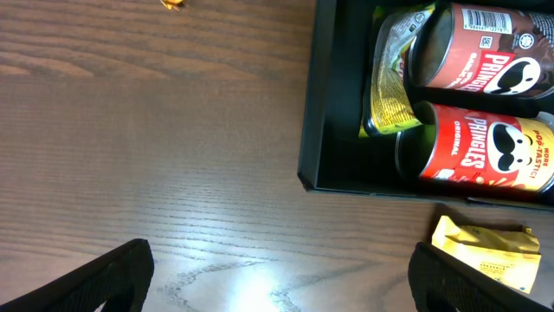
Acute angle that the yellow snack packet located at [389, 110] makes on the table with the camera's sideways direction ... 83 deg
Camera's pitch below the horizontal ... 86 deg
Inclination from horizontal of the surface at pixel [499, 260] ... 7 deg
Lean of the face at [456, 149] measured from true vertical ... 86 deg
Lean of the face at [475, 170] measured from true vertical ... 62 deg
